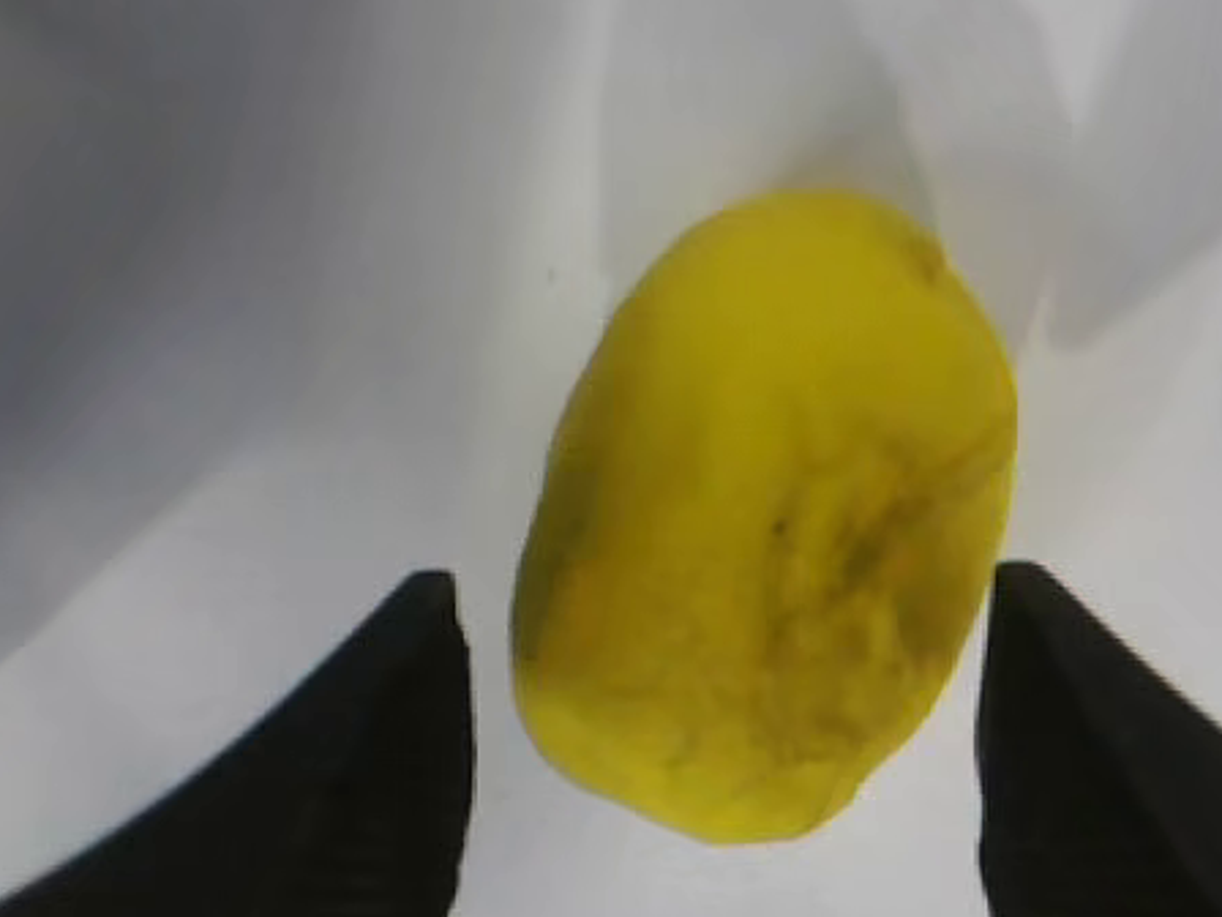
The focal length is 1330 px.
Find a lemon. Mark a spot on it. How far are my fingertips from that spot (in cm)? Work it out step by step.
Where the fingertips would meet: pixel (716, 660), depth: about 12.1 cm
Lemon: pixel (762, 549), depth: about 11.6 cm
Forward = object depth - fingertip depth = 11.6 - 12.1 = -0.5 cm
Right of the fingertips: about 0.4 cm
Down from the fingertips: about -1.1 cm
Distance = sqrt(forward^2 + right^2 + down^2) = sqrt((-0.5)^2 + 0.4^2 + (-1.1)^2) = 1.3 cm
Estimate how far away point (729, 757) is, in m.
0.120
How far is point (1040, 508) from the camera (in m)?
0.158
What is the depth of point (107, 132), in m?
0.162
